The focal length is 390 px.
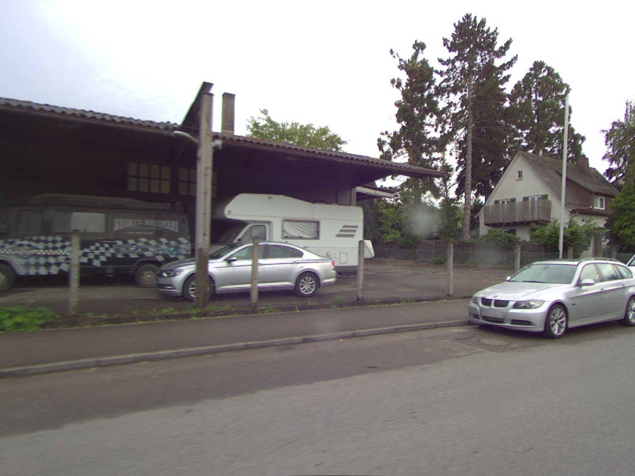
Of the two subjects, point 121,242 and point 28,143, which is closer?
point 121,242

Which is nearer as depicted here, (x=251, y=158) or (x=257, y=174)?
(x=251, y=158)

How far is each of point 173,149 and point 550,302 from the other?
472 inches

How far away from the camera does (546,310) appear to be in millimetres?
6862

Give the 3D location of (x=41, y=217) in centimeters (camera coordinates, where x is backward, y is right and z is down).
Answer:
(-1029, -698, -50)

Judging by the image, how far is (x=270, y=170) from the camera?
51.4ft

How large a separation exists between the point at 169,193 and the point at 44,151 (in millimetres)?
3689

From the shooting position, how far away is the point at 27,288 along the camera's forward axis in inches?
391

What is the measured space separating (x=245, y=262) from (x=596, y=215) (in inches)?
1296

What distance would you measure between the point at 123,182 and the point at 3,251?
4165 millimetres

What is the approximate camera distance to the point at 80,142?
1285 centimetres

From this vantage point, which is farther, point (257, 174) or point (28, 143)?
point (257, 174)

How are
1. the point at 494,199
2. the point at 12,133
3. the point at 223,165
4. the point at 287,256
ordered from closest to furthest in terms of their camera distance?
the point at 287,256 < the point at 12,133 < the point at 223,165 < the point at 494,199

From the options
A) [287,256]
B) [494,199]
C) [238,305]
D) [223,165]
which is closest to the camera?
[238,305]

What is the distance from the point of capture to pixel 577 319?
723 centimetres

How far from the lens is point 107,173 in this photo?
43.3 feet

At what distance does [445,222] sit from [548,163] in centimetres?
1792

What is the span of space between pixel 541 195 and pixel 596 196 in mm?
6262

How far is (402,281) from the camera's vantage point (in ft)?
47.7

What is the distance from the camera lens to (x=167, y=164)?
13.9 m

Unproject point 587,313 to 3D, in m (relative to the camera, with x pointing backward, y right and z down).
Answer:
(-7.46, 5.35, 1.44)

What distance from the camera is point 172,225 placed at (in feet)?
38.6

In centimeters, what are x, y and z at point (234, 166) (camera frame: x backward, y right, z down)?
(-1508, -314, -261)
